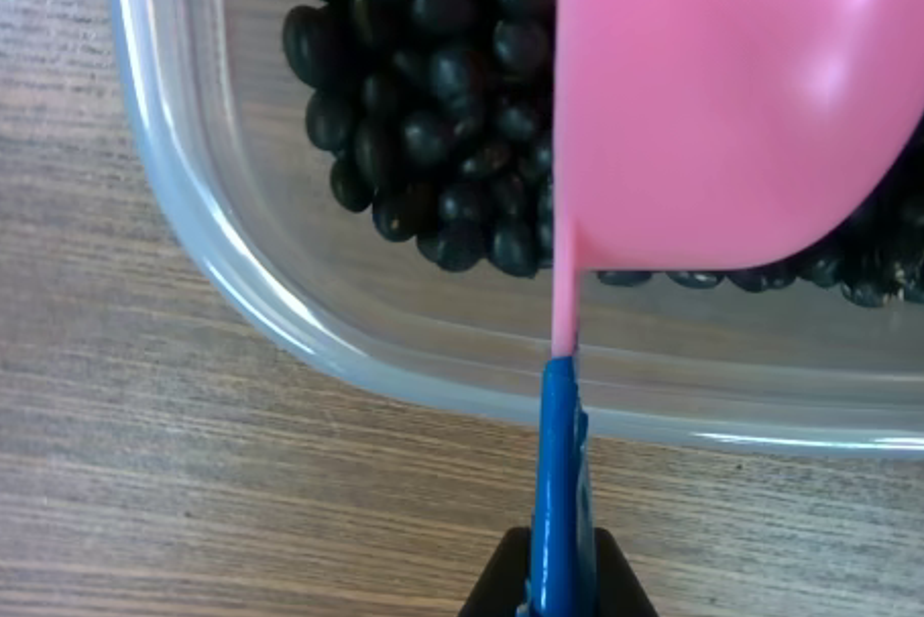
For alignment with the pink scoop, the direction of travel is right.
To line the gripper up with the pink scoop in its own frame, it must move five centimetres up.
